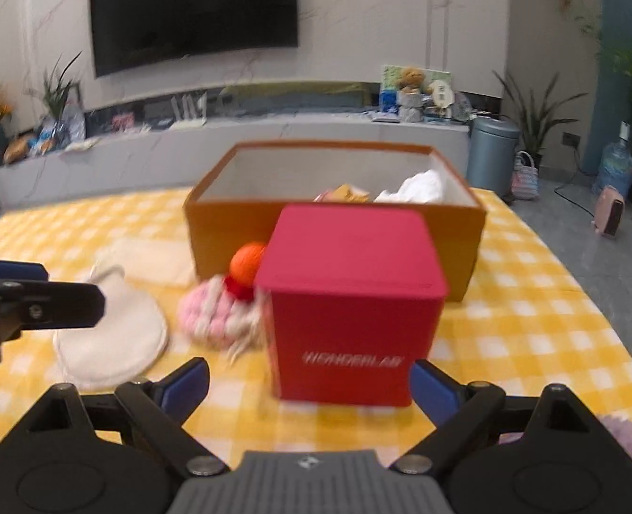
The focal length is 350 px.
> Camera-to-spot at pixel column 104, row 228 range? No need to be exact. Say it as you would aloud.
five hundred fifty-one millimetres
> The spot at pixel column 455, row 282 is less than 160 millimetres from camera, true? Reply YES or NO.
NO
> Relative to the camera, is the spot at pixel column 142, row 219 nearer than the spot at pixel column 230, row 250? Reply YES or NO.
NO
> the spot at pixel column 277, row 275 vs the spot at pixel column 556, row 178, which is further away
the spot at pixel column 556, row 178
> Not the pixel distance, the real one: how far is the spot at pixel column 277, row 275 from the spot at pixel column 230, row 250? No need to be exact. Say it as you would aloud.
one hundred forty-seven millimetres
